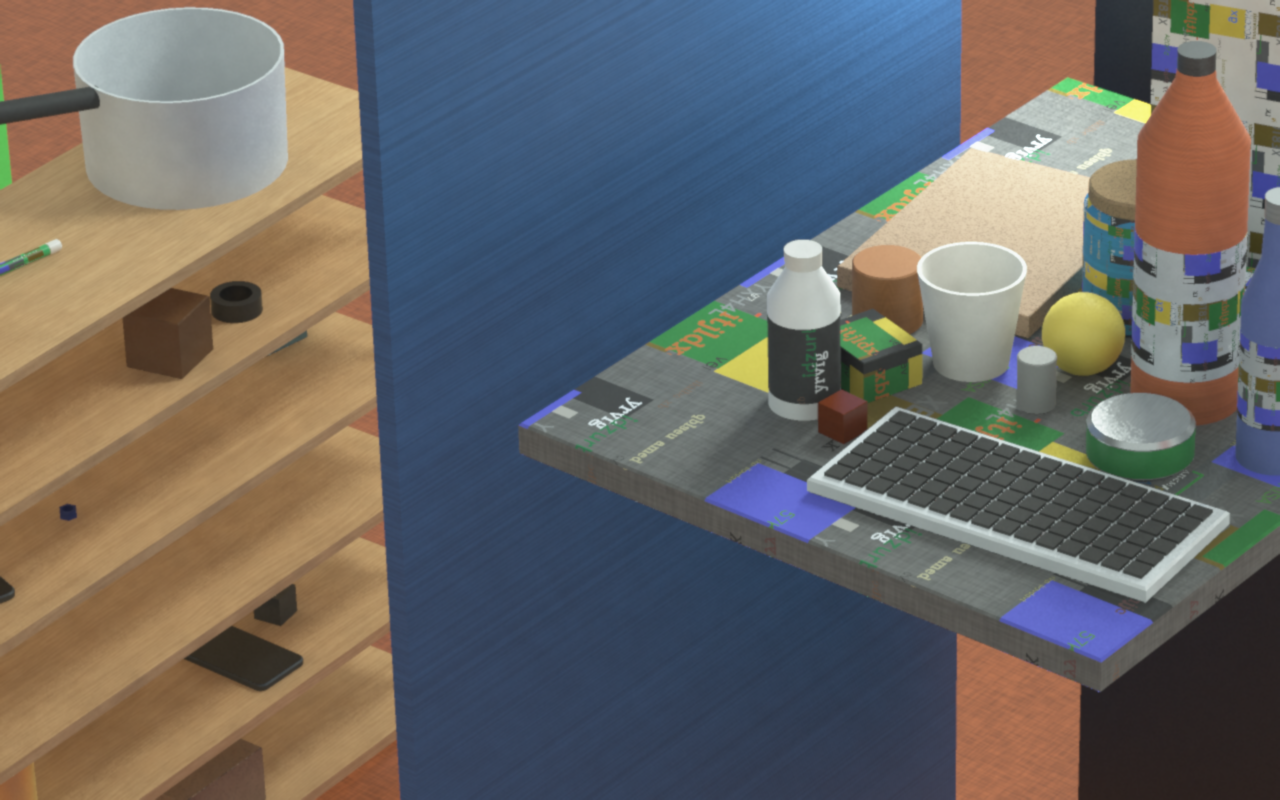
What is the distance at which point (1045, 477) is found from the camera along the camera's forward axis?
4.01 meters

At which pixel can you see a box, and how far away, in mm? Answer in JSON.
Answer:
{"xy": [878, 357], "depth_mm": 4130}

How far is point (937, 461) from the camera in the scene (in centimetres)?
403.3

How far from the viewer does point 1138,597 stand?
3.88 metres

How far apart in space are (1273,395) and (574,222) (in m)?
0.65

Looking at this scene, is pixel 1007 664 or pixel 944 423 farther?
pixel 1007 664

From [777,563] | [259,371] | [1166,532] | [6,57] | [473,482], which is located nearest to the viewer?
[1166,532]

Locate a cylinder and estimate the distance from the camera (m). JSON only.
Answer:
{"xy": [1036, 379], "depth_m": 4.106}

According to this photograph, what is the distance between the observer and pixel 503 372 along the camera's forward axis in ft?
14.14

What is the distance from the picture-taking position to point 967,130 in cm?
643.4

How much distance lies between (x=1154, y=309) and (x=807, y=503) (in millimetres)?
316

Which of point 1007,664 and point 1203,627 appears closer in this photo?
point 1203,627

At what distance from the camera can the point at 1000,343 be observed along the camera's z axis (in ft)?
13.63

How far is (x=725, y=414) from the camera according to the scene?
413.6 centimetres

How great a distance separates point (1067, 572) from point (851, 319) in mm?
368

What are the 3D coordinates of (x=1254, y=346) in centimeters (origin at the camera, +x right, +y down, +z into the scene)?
(47.3, -4.1, 398.5)

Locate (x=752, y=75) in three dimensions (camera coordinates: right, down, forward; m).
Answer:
(0.097, -0.280, 4.462)

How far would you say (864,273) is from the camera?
4211 mm

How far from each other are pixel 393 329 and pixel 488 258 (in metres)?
0.12
